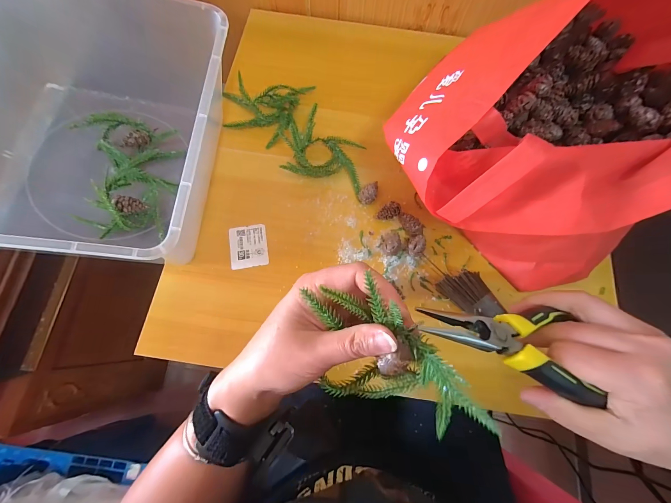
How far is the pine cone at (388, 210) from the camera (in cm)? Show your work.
Opposite edges: (376, 218), (400, 205)
True size ≈ 3.7 cm
Size in the image = √((400 − 376)² + (218 − 205)²) = 27 px
Focal length ≈ 280 px
Distance from the camera = focal length × true size ÷ size in the image = 280 × 3.7 ÷ 27 = 38.4 cm
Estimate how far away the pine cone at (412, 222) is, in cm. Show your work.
Opposite edges: (402, 211), (419, 234)
True size ≈ 4.0 cm
Size in the image = √((419 − 402)² + (234 − 211)²) = 29 px
Distance from the camera = focal length × true size ÷ size in the image = 280 × 4.0 ÷ 29 = 38.6 cm
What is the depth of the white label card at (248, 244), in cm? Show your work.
Opposite edges: (245, 226), (250, 267)
True size ≈ 5.6 cm
Size in the image = √((250 − 245)² + (267 − 226)²) = 41 px
Distance from the camera = focal length × true size ÷ size in the image = 280 × 5.6 ÷ 41 = 38.2 cm
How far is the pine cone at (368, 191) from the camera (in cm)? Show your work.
Opposite edges: (367, 183), (367, 204)
True size ≈ 3.0 cm
Size in the image = 204 − 183 = 21 px
Distance from the camera = focal length × true size ÷ size in the image = 280 × 3.0 ÷ 21 = 40.0 cm
